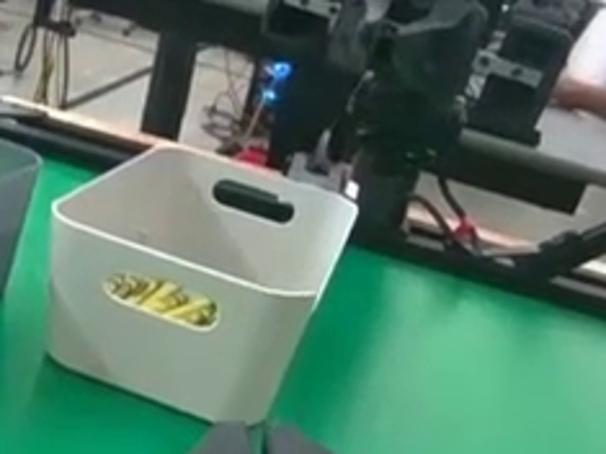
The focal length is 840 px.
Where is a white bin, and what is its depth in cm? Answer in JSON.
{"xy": [189, 220], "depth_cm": 57.2}
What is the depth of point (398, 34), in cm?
46.7
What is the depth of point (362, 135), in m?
0.684
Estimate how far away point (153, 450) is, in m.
0.384
